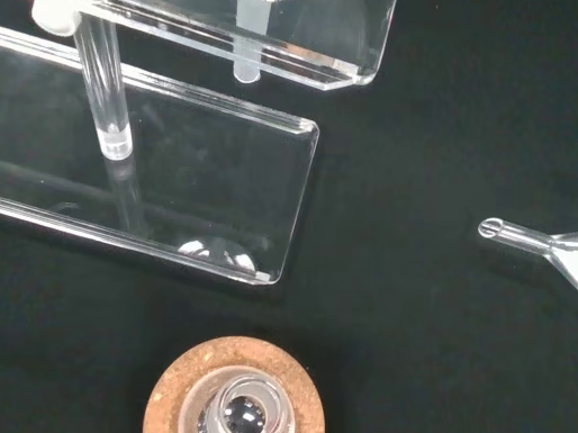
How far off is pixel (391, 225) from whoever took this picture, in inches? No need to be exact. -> About 14 in
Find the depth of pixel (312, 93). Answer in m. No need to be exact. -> About 0.39 m
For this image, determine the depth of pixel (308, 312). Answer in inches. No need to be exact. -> About 13 in
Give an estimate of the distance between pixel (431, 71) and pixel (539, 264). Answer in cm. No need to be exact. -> About 13 cm
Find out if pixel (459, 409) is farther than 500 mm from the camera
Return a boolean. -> False
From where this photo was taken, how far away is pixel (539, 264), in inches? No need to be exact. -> About 14 in
